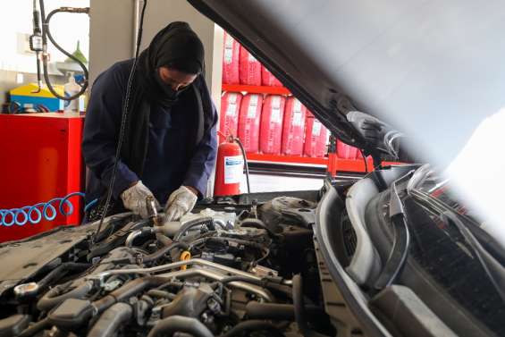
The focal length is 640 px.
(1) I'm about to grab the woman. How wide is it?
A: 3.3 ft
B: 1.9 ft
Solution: B
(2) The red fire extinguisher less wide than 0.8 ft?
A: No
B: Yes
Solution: B
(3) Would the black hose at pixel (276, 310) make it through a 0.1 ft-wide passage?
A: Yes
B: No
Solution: B
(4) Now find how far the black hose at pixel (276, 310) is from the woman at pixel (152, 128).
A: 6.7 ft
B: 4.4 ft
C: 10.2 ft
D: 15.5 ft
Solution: B
